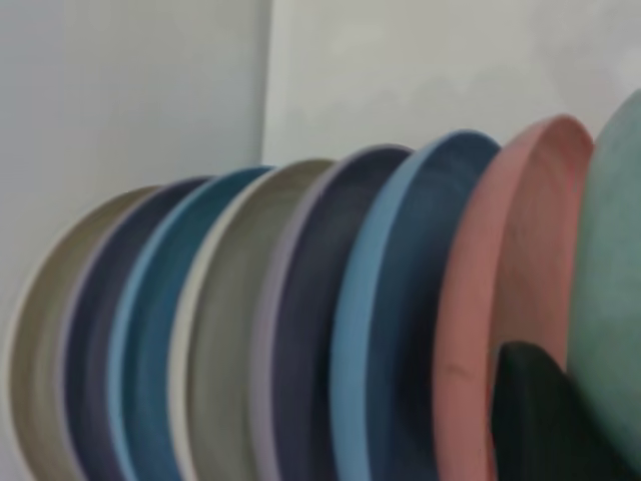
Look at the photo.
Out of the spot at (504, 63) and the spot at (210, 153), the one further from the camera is the spot at (210, 153).
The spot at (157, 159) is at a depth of 20.1 inches.
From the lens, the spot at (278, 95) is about 19.7 inches away.
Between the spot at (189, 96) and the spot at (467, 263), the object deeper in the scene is the spot at (189, 96).
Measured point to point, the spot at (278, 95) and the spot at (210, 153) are 3.1 inches apart.
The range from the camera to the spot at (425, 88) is 16.9 inches.
